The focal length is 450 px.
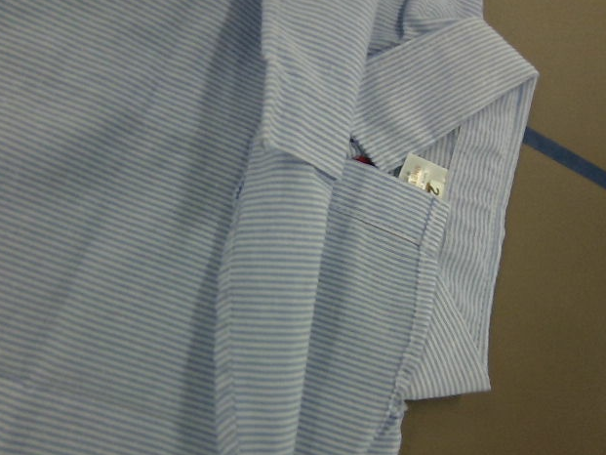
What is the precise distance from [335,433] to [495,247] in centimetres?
11.8

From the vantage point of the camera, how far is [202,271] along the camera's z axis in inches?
7.15

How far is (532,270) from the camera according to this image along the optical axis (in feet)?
0.75

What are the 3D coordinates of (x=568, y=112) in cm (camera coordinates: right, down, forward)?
(14.6, -6.3, 24.8)

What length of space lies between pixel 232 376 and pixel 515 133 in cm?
17.8

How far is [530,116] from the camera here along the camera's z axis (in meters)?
0.24

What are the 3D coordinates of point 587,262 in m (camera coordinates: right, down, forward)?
(0.150, 0.018, 0.238)

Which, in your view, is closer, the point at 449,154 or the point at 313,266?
the point at 313,266

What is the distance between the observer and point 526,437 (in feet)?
0.70

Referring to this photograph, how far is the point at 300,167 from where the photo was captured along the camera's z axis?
18.4 cm

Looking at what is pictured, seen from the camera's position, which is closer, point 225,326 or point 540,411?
point 225,326

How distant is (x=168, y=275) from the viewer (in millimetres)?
178

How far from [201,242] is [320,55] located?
9.6 cm

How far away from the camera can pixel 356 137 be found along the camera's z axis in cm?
21.1

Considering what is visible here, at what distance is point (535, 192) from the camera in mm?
235

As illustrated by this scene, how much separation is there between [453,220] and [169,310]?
0.14 meters

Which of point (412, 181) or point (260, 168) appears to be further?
point (412, 181)

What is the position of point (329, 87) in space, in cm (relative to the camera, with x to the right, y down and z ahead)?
(1.1, -6.1, 19.7)

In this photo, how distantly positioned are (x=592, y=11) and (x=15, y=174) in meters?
0.31

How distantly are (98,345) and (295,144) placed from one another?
4.27 inches

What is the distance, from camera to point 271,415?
170mm
